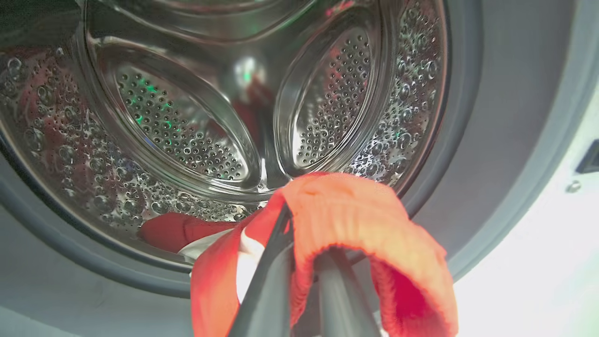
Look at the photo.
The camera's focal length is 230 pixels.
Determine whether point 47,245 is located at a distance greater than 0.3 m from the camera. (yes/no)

No.

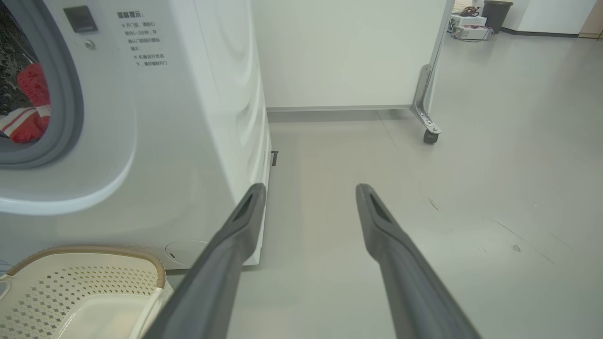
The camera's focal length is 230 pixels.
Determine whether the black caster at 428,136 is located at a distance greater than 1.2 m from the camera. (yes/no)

No.

